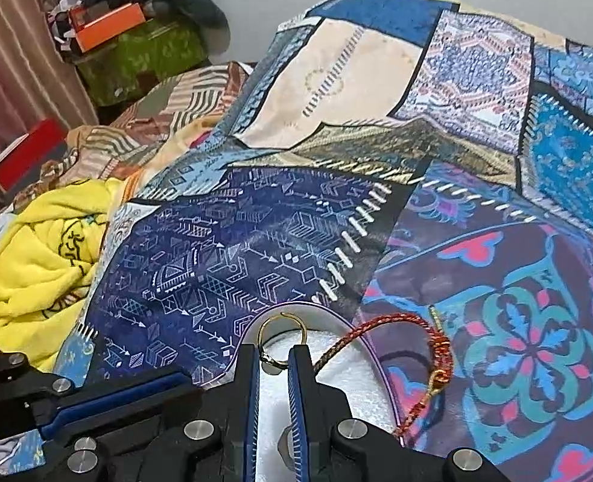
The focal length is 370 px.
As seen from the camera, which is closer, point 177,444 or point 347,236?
point 177,444

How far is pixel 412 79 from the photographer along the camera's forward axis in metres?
0.484

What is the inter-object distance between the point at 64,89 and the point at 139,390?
1.852 meters

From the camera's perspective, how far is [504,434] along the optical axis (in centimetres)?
13.3

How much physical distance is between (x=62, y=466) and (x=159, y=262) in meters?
0.197

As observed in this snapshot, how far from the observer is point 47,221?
418 millimetres

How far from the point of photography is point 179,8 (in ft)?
4.276

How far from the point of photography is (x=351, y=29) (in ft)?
1.700

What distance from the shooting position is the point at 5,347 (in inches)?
12.92

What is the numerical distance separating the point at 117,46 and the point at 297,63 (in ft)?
3.719

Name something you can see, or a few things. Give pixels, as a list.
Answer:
- gold hoop ring (283, 330)
- red cord bracelet (442, 356)

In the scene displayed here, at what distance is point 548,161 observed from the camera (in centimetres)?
36.0

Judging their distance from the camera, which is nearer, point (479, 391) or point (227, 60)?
point (479, 391)

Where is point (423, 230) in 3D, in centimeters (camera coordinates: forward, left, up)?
(20.0, -7.1, 0.6)

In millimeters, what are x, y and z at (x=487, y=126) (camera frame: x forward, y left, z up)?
(407, -239, 144)

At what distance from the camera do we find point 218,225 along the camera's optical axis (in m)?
0.242

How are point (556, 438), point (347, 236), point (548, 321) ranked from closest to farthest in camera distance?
point (556, 438) < point (548, 321) < point (347, 236)

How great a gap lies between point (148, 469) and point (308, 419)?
1.54 inches
